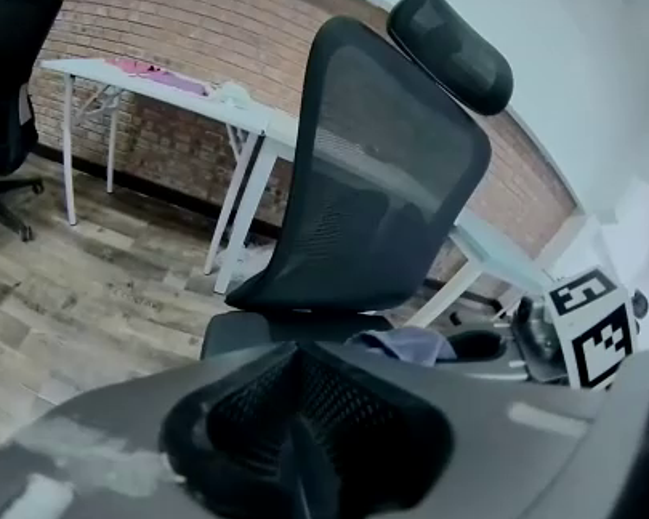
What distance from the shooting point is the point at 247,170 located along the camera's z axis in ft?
2.63

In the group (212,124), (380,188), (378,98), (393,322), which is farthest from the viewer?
(393,322)

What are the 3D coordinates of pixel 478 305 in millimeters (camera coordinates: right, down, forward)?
(1571, 493, 2321)

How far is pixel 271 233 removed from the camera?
1.47 m

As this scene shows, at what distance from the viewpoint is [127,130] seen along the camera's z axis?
2.969 feet

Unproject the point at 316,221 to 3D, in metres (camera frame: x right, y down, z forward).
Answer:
(-0.012, -0.060, 0.383)

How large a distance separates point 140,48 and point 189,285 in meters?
1.17

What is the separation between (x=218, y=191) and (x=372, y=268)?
1.08 metres

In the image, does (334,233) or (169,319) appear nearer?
(334,233)

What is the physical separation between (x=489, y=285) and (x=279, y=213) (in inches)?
85.71

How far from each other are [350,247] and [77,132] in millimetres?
1614

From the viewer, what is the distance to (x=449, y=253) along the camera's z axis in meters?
1.86

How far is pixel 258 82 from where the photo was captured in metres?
0.91

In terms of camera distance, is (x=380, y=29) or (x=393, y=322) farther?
(x=393, y=322)

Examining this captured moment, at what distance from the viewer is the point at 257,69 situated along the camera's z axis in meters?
0.87

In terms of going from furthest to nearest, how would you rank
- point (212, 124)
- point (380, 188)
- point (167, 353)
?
point (212, 124) → point (167, 353) → point (380, 188)

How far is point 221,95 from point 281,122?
22.5cm

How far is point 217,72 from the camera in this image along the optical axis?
2.762 feet

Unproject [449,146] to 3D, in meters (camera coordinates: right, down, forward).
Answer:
(0.262, -0.222, 0.440)

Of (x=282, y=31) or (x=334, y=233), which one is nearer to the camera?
(x=334, y=233)

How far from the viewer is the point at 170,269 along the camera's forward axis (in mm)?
945

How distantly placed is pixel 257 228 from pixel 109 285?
87.3cm

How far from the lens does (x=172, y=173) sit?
1117mm
